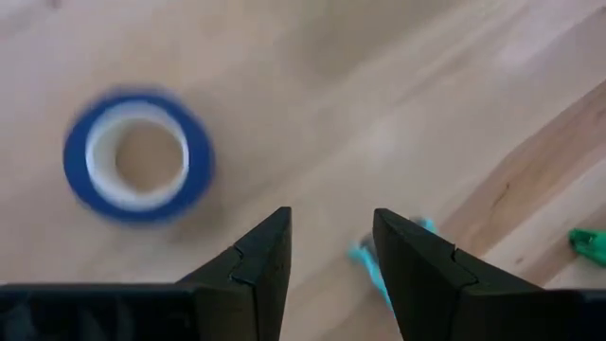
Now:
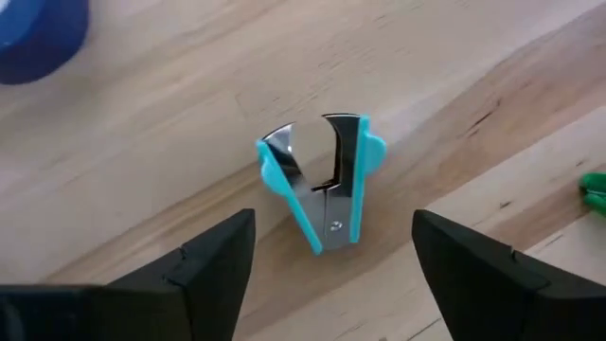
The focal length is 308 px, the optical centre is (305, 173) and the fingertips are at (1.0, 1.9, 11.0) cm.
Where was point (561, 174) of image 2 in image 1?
[554, 233]
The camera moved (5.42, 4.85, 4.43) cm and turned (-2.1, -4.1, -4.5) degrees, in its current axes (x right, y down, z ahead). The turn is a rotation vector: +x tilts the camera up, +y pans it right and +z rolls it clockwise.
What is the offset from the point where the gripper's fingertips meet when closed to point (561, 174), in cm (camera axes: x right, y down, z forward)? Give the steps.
Same point in image 1: (554, 233)
Lens distortion: small
Corrected for the turn = (554, 233) rotated by (2.1, 4.1, 4.5) degrees = (585, 246)
Disparity in y = 246 - 174 = 72 px
Pixels from centre = 246 - 173 = 73 px
Depth = (focal length * move down - pixels from centre * move ahead) / disparity = (308 * 4.85 - 73 * 4.43) / 72 = (1493.8 - 323.39) / 72 = 1170.41 / 72 = 16.3 cm
Right of the camera ≈ 13.8 cm
Down from the camera ≈ 0.1 cm
Offset = (right, down, depth) - fingertips = (13.8, 0.1, 16.3) - (1.0, 1.9, 11.0) = (12.8, -1.8, 5.3) cm
Between the fingers? no
